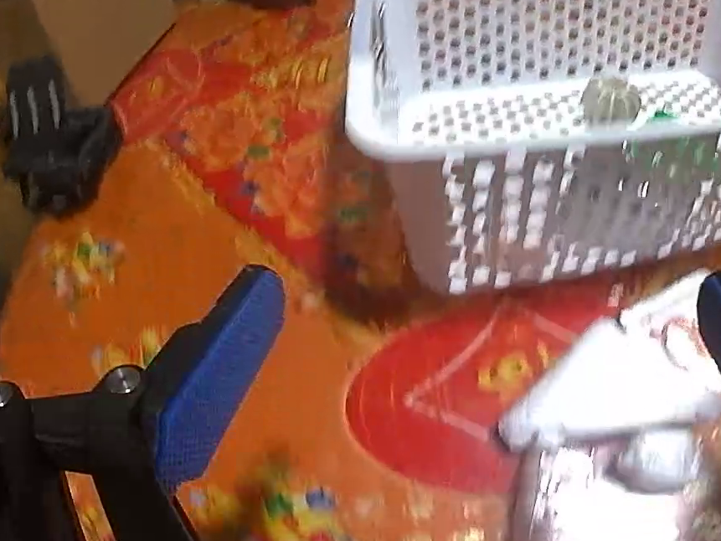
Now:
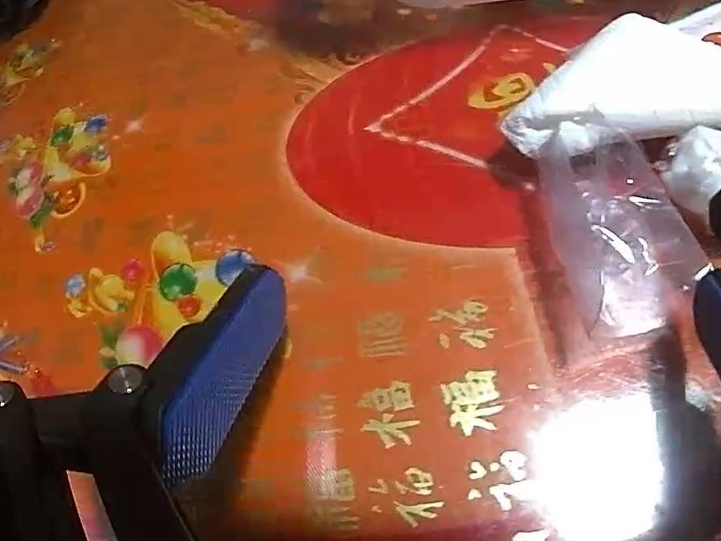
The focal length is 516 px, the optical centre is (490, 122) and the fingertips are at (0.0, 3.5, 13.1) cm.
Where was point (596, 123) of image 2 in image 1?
[564, 433]
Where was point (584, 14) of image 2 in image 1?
[574, 287]
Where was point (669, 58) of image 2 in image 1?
[627, 371]
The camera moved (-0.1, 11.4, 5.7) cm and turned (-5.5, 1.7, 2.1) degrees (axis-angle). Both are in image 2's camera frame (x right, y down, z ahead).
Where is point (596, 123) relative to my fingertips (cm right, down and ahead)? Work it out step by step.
Same point in image 1: (564, 433)
Lens distortion: too large to triangulate
Depth by eye ≈ 14.7 cm
Right of the camera = (x - centre x) × depth / focal length = (596 - 490) × 14.7 / 516 = 3.0 cm
Down from the camera = (y - centre y) × depth / focal length = (123 - 122) × 14.7 / 516 = 0.0 cm
Offset = (right, down, depth) - fingertips = (3.0, 0.0, 14.7) - (0.0, 3.5, 13.1) = (3.0, -3.5, 1.6) cm
Between the fingers? no
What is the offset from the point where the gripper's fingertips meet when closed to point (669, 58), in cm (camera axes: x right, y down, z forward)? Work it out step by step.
Same point in image 1: (627, 371)
Lens distortion: too large to triangulate
Depth by eye ≈ 16.1 cm
Right of the camera ≈ 5.9 cm
Down from the camera ≈ -2.1 cm
Offset = (right, down, depth) - fingertips = (5.9, -2.1, 16.1) - (0.0, 3.5, 13.1) = (5.9, -5.6, 3.0) cm
Between the fingers? no
